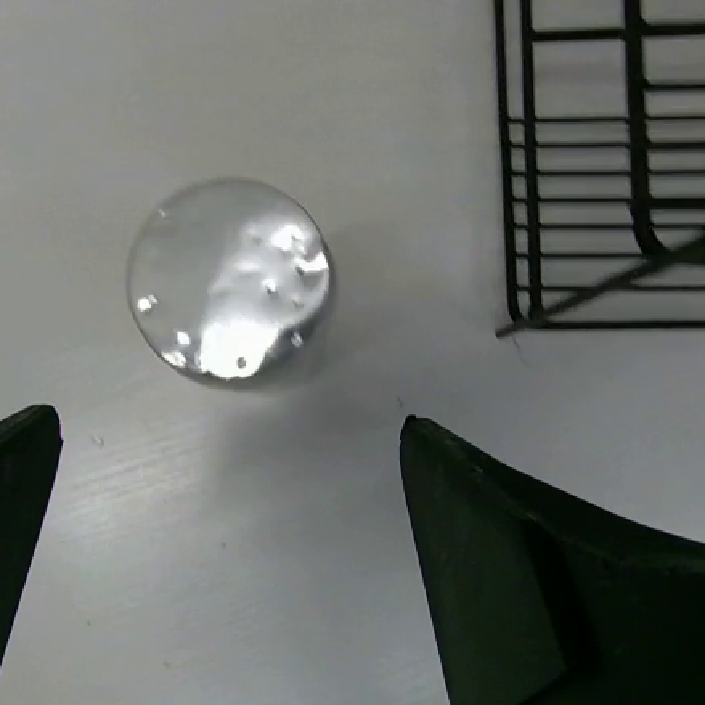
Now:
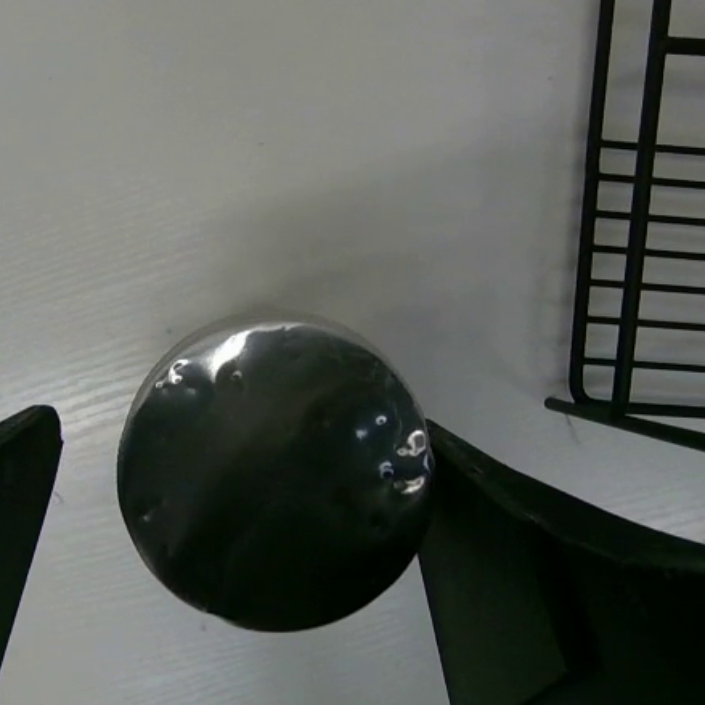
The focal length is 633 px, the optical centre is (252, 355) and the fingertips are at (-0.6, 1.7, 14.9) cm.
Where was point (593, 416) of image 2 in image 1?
[530, 326]
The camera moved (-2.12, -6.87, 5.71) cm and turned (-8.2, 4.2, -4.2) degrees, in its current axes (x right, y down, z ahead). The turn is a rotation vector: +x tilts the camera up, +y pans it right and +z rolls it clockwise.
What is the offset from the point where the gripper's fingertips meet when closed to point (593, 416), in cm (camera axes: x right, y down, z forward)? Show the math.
In image 1: (530, 326)
Lens distortion: small
With the camera's turn undone = (530, 326) rotated by (8.2, -4.2, 4.2) degrees = (484, 255)
Shift in y = 255 - 416 = -161 px
Pixels from centre = 255 - 355 = -100 px
Depth = (focal length * move down - pixels from centre * move ahead) / shift = (633 * (-6.87) - (-100) * 5.71) / (-161) = (-4348.71 - (-571)) / (-161) = -3777.71 / (-161) = 23.5 cm
Right of the camera = (x - centre x) * depth / focal length = (593 - 252) * 23.5 / 633 = 12.7 cm
Down from the camera = (y - centre y) * depth / focal length = (416 - 355) * 23.5 / 633 = 2.3 cm
From the fingertips = (right, down, depth) - fingertips = (12.7, 2.3, 23.5) - (-0.6, 1.7, 14.9) = (13.3, 0.6, 8.6) cm
Would closing now pinch that exact spot? no
